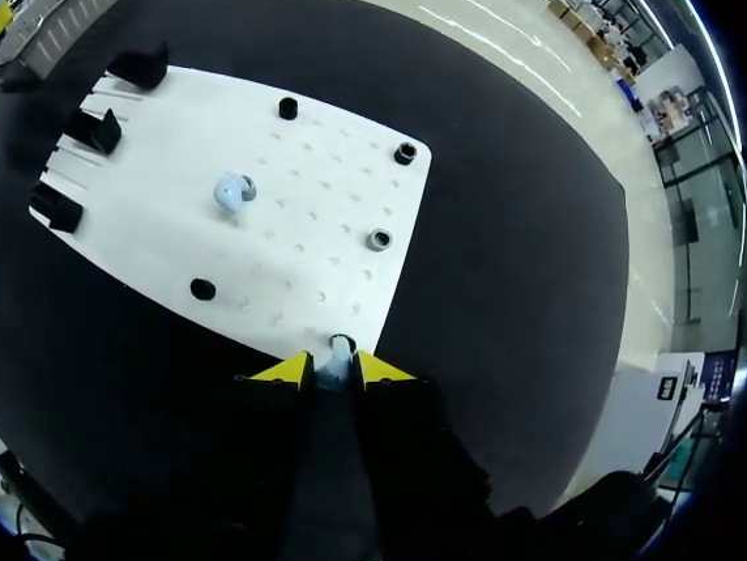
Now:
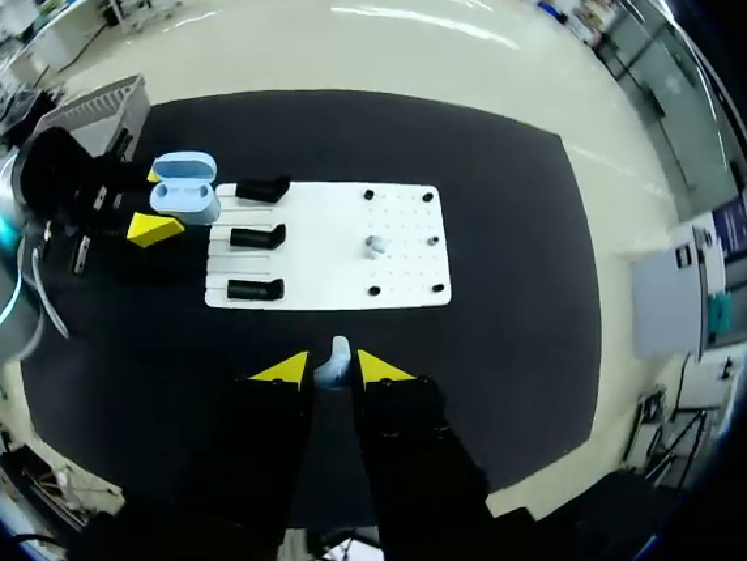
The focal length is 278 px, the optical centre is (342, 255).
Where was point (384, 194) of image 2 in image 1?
[320, 118]
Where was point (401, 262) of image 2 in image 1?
[288, 255]
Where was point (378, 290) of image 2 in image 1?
[209, 293]
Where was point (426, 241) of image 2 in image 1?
[362, 234]
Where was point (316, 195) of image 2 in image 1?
[206, 92]
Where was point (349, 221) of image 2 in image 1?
[227, 144]
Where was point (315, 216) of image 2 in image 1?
[183, 121]
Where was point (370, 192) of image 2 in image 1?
[290, 105]
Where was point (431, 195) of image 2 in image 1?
[413, 153]
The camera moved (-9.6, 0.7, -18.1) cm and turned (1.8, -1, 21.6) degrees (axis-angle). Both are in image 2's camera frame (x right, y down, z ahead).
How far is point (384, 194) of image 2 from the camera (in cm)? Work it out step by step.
Match in image 1: (320, 118)
Lens distortion: too large to triangulate
Depth ≈ 34.9 cm
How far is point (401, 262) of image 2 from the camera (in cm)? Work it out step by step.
Match in image 1: (288, 255)
Lens distortion: small
Without the rotation = (288, 255) rotated by (-1.8, 1, -21.6) degrees = (298, 282)
Parallax in x = 298 - 401 = -103 px
Pixels from centre = 298 - 342 = -44 px
Depth = (focal length · move right - pixels from centre · move ahead) / parallax = (278 · (-9.6) - (-44) · (-18.1)) / (-103) = (-2668.8 - 796.4) / (-103) = -3465.2 / (-103) = 33.6 cm
